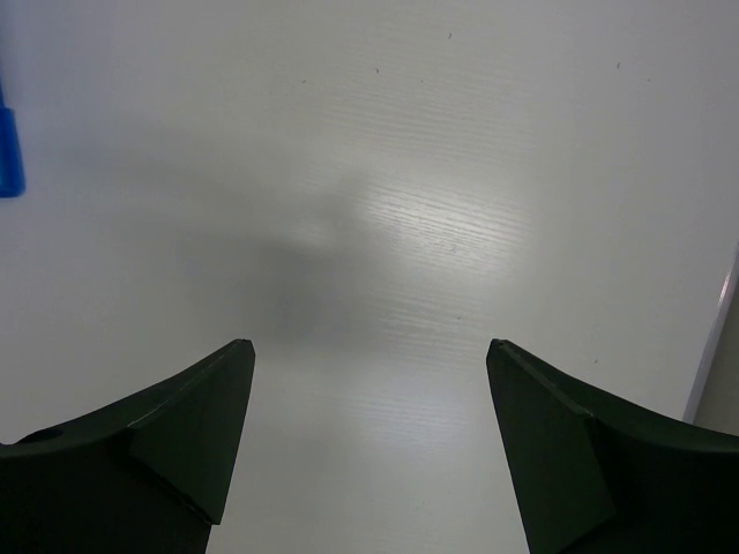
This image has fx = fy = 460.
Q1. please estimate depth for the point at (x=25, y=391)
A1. 317 mm

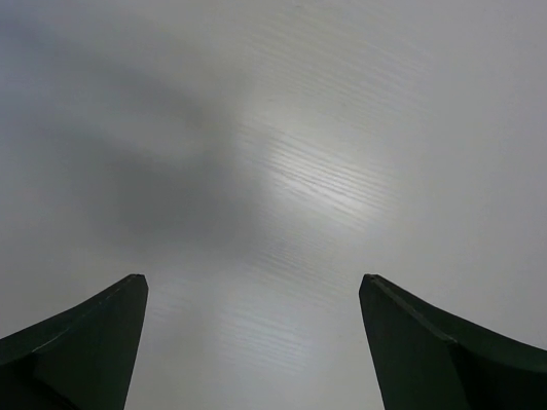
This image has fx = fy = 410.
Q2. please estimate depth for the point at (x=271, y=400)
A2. 313 mm

